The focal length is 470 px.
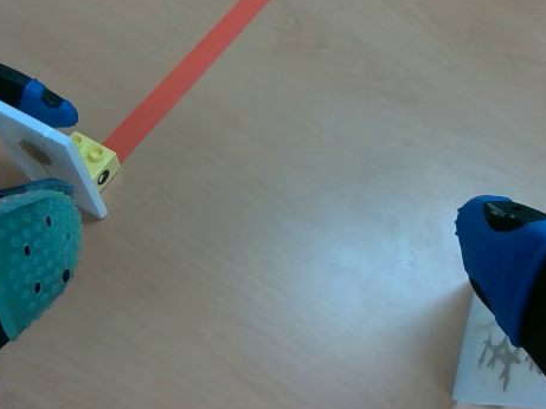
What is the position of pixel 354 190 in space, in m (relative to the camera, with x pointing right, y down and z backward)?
(0.062, -0.010, -0.349)

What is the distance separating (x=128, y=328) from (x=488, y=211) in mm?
250

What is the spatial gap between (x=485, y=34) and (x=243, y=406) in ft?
1.297

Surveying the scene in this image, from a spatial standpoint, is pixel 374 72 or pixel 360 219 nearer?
pixel 360 219

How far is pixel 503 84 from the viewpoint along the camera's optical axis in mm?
411

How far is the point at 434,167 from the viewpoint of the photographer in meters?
0.366

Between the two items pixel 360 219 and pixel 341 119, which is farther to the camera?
pixel 341 119

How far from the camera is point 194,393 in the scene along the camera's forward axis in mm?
282

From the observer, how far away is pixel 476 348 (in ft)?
0.943

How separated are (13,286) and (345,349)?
0.799 feet

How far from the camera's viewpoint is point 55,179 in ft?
0.911

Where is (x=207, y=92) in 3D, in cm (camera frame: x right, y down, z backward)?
(-5.0, -8.7, -36.5)

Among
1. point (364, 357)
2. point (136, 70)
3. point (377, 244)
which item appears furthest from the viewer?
point (136, 70)

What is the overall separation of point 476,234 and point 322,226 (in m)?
0.237

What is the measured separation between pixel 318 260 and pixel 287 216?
38 mm

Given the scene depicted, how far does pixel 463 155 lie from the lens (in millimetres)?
374

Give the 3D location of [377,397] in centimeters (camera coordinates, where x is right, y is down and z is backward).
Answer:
(6.7, 12.5, -29.3)

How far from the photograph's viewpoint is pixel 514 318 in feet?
0.288

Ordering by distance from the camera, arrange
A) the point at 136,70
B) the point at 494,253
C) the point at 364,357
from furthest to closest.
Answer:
the point at 136,70
the point at 364,357
the point at 494,253

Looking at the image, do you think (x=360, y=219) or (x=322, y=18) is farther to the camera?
(x=322, y=18)

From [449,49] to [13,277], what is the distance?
0.422 metres

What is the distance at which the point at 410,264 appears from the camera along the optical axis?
332mm

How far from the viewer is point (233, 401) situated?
0.283m
